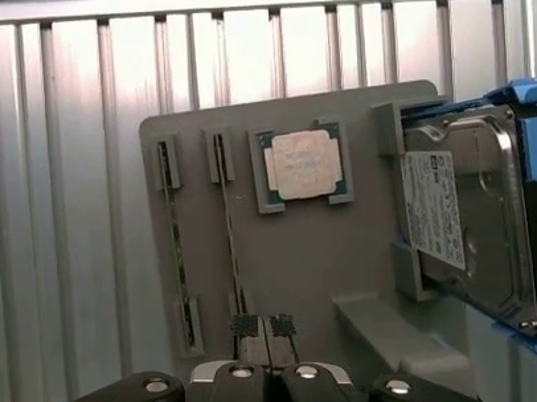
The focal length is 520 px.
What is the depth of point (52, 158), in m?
0.364
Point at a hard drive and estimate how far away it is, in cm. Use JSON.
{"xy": [486, 200], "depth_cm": 23.7}
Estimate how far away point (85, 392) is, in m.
0.364
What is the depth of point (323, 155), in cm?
34.5
